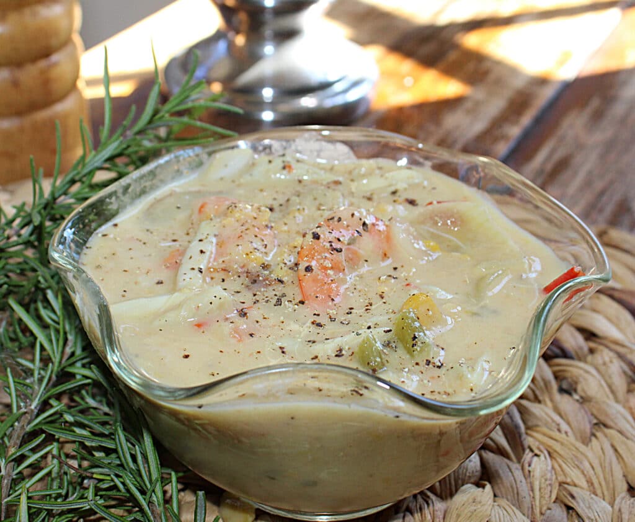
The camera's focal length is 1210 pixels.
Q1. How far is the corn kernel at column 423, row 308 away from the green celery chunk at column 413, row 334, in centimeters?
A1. 1.1

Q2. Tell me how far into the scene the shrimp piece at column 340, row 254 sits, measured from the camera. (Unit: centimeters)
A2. 34.3

